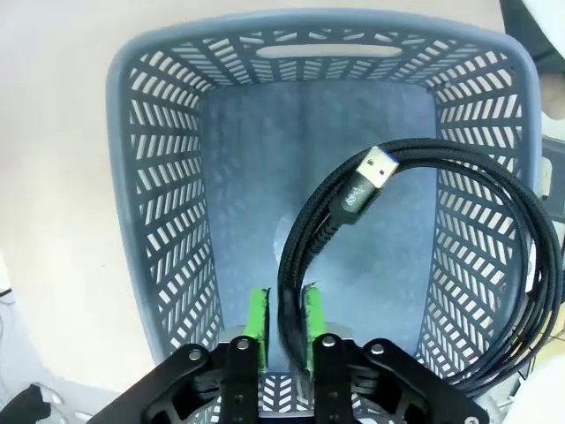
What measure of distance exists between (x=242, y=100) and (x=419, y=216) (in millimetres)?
183

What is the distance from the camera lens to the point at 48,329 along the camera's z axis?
1.051ft

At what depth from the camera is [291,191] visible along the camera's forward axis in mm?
266

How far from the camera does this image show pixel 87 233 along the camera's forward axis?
28.4 cm

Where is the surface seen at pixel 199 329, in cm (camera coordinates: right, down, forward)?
(-6.5, 8.7, 23.3)

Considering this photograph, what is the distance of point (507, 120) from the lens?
0.490ft

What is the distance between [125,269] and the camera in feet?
0.956

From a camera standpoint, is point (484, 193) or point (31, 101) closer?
point (484, 193)

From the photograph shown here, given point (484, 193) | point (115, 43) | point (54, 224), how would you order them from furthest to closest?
point (54, 224)
point (115, 43)
point (484, 193)

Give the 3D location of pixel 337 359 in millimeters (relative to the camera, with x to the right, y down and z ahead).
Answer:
(17, 44, 92)

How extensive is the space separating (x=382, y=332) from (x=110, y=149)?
0.942ft

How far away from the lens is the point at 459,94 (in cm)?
19.6

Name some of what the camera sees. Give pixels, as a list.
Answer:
- coiled cable (424, 256)

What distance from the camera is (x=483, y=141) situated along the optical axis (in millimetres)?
179

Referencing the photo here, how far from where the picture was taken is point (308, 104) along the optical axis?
0.809 ft

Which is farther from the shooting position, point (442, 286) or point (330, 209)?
point (442, 286)

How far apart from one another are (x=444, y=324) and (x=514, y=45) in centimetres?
22.5

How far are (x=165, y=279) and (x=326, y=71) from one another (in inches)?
6.98
